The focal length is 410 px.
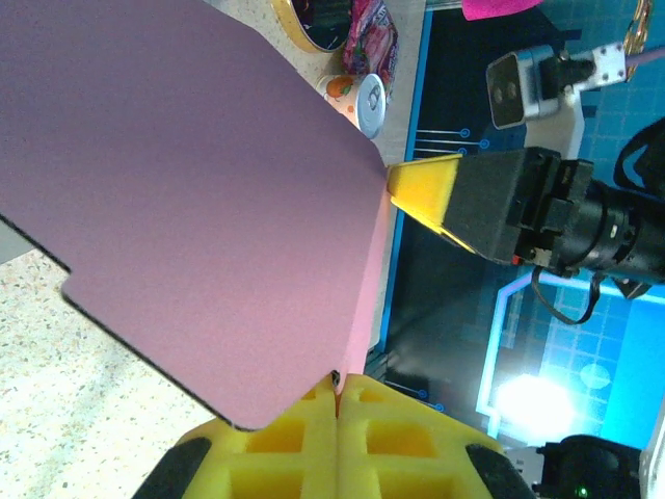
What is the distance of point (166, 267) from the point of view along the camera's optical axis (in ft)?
0.21

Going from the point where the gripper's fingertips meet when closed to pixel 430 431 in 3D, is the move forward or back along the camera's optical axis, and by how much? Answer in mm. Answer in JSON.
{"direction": "back", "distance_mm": 27}

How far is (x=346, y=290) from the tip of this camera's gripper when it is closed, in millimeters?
25

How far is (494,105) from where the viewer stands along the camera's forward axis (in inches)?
10.51

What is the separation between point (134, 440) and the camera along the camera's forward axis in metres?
0.34

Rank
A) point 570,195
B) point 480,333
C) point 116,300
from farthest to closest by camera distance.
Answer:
point 480,333, point 570,195, point 116,300

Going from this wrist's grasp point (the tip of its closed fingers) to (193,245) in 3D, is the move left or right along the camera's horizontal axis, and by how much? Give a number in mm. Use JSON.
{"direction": "left", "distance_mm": 25}

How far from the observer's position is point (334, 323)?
0.09 m

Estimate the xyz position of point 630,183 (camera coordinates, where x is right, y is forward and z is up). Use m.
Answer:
(0.184, 0.248, 0.041)

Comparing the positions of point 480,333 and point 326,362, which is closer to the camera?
point 326,362

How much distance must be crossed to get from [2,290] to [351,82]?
0.37 meters

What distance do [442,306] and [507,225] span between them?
2.105 ft

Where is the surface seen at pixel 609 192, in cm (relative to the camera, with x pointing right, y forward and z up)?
(16.9, 24.4, 3.4)

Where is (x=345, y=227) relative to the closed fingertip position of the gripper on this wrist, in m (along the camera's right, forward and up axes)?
(0.002, 0.018, 0.040)

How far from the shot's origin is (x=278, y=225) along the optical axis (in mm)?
88

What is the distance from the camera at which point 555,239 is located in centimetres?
21.4

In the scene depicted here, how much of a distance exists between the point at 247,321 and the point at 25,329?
256 millimetres

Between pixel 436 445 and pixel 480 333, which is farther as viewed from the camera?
pixel 480 333

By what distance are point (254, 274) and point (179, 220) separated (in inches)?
0.66

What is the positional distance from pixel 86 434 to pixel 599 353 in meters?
0.75

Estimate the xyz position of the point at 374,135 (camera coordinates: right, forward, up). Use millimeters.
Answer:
(52, 497, 139)

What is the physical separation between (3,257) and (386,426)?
26.2 centimetres

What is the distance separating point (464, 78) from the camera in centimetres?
77.6

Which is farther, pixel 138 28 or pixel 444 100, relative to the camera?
pixel 444 100

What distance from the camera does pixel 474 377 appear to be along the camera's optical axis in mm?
805

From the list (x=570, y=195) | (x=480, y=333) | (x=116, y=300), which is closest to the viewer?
(x=116, y=300)

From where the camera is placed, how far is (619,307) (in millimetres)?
663
